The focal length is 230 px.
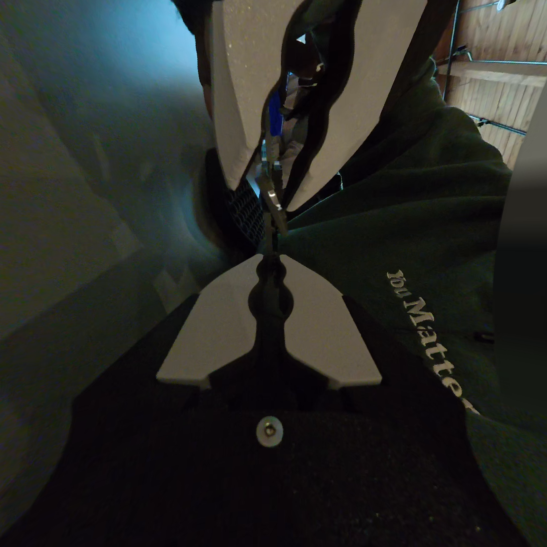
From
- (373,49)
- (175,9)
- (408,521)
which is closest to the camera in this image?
(408,521)

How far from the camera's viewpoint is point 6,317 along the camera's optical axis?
87 millimetres

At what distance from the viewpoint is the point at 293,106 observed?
420 mm

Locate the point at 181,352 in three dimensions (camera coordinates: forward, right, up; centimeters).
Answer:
(7.0, -2.8, -2.4)

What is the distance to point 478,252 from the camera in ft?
0.66

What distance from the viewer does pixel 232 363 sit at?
0.07m

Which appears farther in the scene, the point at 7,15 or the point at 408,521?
the point at 7,15

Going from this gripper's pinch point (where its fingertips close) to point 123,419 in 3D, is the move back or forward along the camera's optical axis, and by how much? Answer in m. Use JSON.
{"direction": "back", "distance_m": 0.090}

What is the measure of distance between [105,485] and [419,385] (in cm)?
7.4

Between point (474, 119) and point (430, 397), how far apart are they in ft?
15.88

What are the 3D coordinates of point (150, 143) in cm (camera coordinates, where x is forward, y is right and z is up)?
(18.7, -10.0, 10.6)

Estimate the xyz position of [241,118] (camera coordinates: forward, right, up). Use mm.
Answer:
(82, -11, 55)

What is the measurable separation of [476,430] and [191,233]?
0.25 metres

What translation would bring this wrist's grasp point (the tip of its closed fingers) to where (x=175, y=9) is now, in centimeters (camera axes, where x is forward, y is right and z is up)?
(13.4, -11.8, 31.0)

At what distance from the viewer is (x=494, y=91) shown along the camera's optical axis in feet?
9.86

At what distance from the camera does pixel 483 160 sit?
25.7 cm

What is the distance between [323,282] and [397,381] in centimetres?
4.9

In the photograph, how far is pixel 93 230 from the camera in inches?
4.96

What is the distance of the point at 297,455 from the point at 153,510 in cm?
2.6

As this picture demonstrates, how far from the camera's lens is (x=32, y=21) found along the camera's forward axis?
0.12 metres

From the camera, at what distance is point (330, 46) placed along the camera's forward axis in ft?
0.31

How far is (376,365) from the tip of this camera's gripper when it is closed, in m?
0.09

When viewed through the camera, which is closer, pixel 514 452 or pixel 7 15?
pixel 7 15

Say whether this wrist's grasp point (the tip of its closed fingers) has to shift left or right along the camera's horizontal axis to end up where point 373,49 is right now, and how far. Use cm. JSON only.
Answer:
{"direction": "right", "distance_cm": 3.9}

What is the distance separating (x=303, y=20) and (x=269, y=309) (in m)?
0.18

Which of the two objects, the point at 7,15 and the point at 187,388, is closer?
the point at 187,388

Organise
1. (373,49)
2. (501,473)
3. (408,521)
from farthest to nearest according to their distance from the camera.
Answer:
(501,473) > (373,49) > (408,521)
